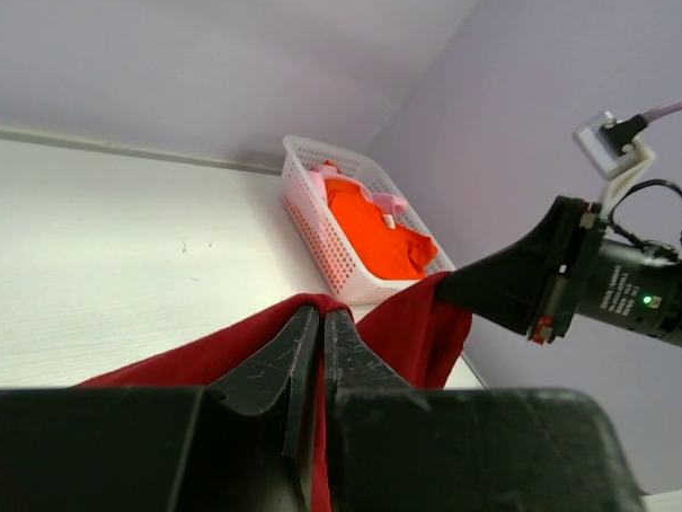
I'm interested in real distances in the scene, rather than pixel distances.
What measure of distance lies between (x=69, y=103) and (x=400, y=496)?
2.388ft

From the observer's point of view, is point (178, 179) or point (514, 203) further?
point (514, 203)

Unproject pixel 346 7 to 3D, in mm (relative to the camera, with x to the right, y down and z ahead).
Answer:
(9, -401, 715)

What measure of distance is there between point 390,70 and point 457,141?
7.62 inches

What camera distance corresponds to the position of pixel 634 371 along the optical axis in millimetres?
696

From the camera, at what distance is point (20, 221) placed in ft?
1.60

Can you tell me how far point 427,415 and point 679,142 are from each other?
0.80 metres

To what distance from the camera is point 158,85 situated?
656 millimetres

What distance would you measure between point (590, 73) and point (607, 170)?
1.808 ft

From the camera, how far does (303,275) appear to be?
0.72 m

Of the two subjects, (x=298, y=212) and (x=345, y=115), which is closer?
(x=298, y=212)

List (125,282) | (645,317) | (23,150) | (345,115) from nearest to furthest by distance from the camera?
(645,317) < (125,282) < (23,150) < (345,115)

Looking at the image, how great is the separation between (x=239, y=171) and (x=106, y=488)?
0.83m

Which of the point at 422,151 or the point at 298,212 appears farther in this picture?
the point at 422,151

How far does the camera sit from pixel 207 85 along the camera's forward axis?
698 mm

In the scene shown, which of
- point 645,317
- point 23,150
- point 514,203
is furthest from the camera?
point 514,203

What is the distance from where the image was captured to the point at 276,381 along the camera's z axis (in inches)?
3.21

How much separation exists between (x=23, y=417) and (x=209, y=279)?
0.58 meters

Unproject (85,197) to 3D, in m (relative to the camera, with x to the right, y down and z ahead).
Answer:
(-0.330, -0.075, 0.564)

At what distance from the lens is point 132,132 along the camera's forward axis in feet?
2.28

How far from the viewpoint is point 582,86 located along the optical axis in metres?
0.73

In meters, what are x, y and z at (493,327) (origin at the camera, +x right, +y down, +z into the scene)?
(0.295, 0.139, 0.850)

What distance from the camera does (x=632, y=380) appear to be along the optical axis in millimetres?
697
